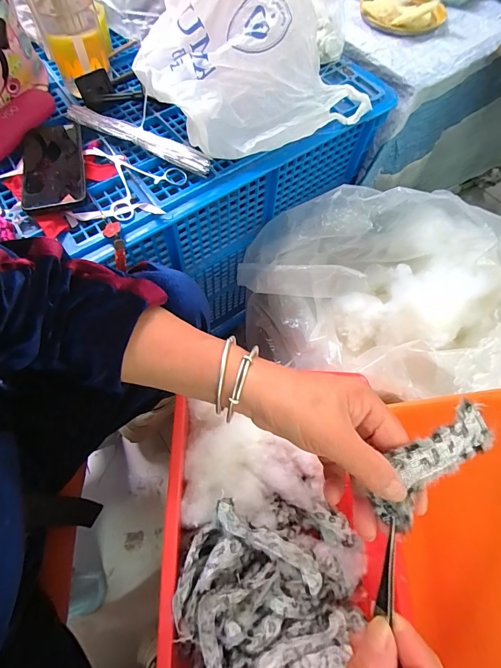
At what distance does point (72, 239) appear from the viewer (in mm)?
414

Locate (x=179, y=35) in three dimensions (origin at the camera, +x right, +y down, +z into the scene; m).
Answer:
(-0.093, -0.391, 0.413)

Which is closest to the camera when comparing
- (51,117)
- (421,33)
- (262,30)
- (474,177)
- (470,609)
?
(262,30)

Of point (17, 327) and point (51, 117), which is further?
point (51, 117)

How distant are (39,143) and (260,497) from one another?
24.22 inches

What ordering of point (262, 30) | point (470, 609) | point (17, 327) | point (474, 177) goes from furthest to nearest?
point (474, 177), point (470, 609), point (262, 30), point (17, 327)

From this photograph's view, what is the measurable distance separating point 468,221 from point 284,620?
1.868 feet

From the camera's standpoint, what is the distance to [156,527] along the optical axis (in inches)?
30.24

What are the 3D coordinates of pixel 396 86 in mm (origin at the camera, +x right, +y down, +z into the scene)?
(237, -409, 566)

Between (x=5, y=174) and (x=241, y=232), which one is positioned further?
(x=241, y=232)

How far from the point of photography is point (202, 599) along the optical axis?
1.307 feet

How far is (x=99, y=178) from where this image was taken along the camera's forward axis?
0.45 meters

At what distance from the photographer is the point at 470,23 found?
0.61 m

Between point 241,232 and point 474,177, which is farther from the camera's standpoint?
point 474,177

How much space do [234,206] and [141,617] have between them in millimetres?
757

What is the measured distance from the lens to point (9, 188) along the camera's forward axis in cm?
43.0

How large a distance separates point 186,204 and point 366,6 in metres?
0.51

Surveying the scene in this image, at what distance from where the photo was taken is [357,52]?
1.882 ft

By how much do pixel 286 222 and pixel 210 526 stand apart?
0.41 meters

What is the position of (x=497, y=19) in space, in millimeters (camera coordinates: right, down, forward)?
(433, -560, 611)

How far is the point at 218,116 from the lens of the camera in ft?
1.45

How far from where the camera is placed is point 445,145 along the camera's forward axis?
0.78 metres

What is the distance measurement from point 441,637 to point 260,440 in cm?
26.6
